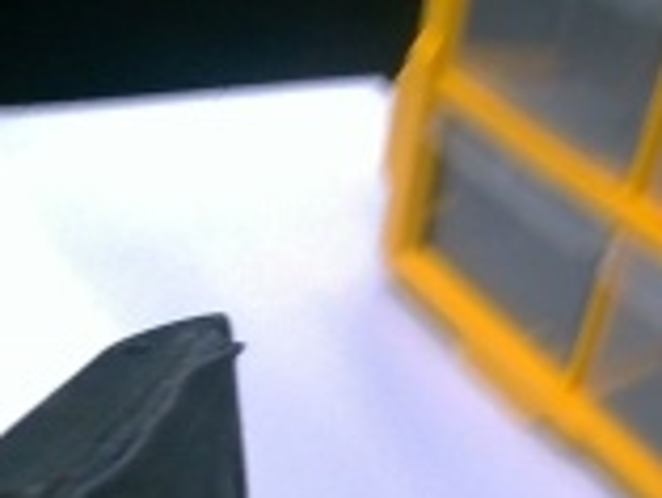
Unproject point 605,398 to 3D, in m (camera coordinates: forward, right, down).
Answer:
(0.365, 0.113, 0.062)

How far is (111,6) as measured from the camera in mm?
1117

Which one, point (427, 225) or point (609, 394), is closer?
point (609, 394)

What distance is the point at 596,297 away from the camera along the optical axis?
35.4 centimetres

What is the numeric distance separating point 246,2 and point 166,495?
115.0 centimetres

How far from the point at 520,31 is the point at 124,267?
0.727 feet

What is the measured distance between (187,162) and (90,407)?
0.49m

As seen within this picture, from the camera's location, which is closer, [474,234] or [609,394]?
[609,394]

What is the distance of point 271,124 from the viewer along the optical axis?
0.62 m

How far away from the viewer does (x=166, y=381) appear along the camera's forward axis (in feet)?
0.28

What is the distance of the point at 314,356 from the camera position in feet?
1.40

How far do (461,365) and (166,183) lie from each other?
20.6 cm

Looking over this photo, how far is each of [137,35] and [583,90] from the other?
87.7 centimetres

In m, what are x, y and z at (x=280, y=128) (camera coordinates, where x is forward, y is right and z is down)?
(0.619, -0.029, -0.077)

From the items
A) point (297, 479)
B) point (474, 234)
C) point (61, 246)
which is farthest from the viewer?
point (61, 246)

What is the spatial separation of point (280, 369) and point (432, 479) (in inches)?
3.52

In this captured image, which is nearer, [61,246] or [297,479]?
[297,479]

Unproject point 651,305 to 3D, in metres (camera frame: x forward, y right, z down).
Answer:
(0.321, 0.117, 0.020)

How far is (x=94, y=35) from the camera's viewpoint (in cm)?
112.0

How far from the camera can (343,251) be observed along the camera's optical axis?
1.648 feet

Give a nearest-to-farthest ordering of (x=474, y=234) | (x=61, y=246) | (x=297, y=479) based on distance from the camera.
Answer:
(x=297, y=479) → (x=474, y=234) → (x=61, y=246)

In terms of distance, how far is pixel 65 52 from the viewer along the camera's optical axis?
111.3cm

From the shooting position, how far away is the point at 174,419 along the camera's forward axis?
3.30 inches
